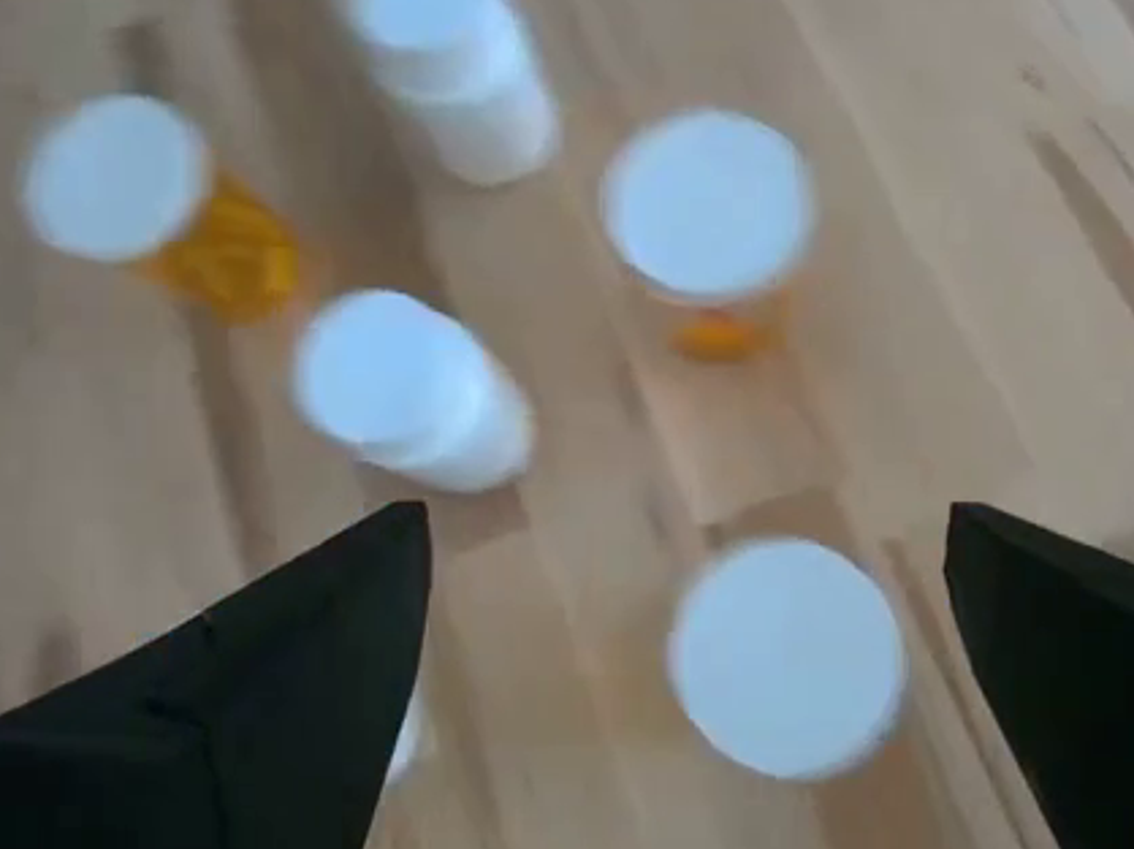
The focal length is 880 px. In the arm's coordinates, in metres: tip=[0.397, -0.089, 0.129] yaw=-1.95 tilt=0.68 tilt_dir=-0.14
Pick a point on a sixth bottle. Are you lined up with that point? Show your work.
Sixth bottle: at (790, 655)
Going straight down, the gripper lands at: (735, 581)
Offset right in the picture: about 0.010 m
Offset up in the picture: about -0.014 m
Picture right, in the arm's axes = (cos(yaw), sin(yaw)) = (cos(-1.95), sin(-1.95)) = (-0.370, -0.929)
Picture up, in the arm's axes = (-sin(yaw), cos(yaw)) = (0.929, -0.370)
Move = offset right * picture right + offset up * picture up = 0.010 * (-0.370, -0.929) + (-0.014) * (0.929, -0.370) = (-0.017, -0.004) m
New position = tip + move = (0.397, -0.089) + (-0.017, -0.004) = (0.380, -0.093) m
Length of the move = sqrt((-0.017)^2 + (-0.004)^2) = 0.017 m
Lined up (within 0.02 m)? 0.017 < 0.02, so yes
